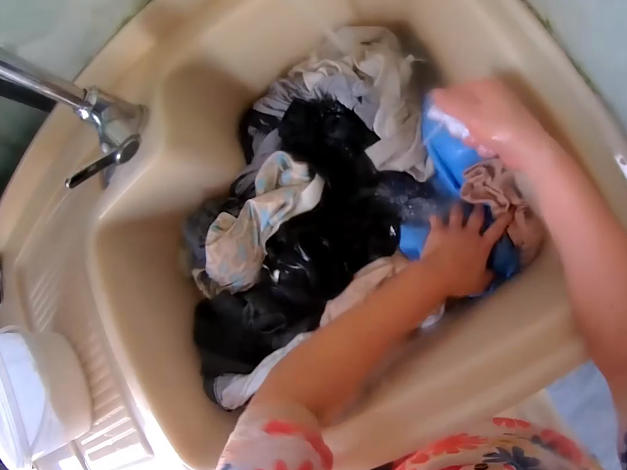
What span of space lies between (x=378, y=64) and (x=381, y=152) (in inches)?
4.48

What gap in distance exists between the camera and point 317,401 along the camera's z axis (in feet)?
0.94

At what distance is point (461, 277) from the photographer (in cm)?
36.2

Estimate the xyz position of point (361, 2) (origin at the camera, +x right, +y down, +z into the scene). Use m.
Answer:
(0.043, -0.321, 0.422)

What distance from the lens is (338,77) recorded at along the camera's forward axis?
0.43 metres

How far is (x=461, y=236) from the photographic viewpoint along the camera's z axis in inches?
15.94

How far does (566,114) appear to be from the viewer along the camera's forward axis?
0.843ft

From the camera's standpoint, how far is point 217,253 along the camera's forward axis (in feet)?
1.53

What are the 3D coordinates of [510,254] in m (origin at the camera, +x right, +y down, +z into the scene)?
(0.244, 0.023, 0.404)

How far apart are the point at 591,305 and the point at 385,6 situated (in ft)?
1.50

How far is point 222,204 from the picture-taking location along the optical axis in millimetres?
529

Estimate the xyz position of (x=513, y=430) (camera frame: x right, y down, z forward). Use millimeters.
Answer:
(250, 263, 374)

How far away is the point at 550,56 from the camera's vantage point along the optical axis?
257mm

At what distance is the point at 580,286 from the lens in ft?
0.72

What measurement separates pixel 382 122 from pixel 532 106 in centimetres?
18.8
